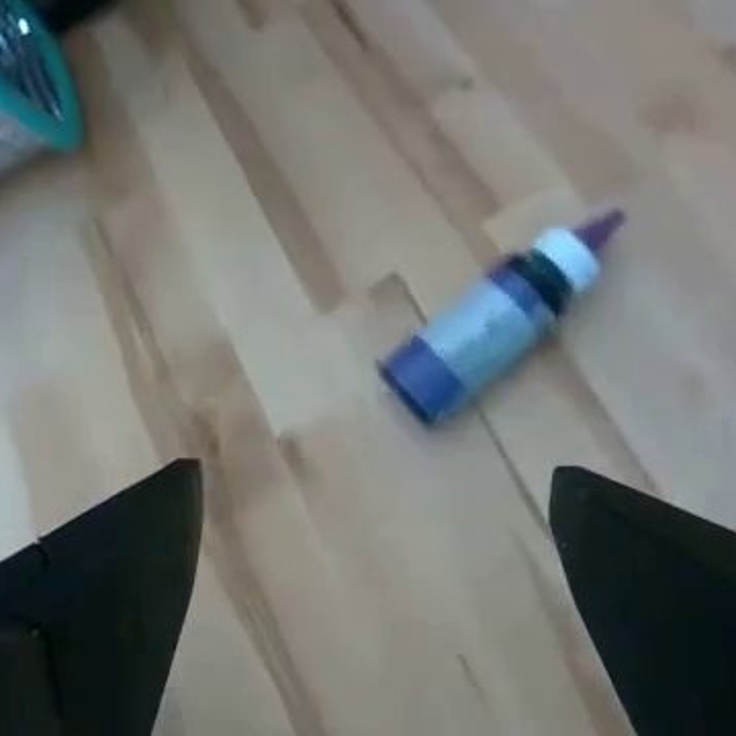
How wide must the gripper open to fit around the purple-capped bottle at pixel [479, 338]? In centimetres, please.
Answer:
Around 3.3 cm across.
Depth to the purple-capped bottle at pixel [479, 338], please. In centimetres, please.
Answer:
Approximately 26.3 cm.
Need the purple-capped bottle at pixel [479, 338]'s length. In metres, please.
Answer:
I'd guess 0.122 m.
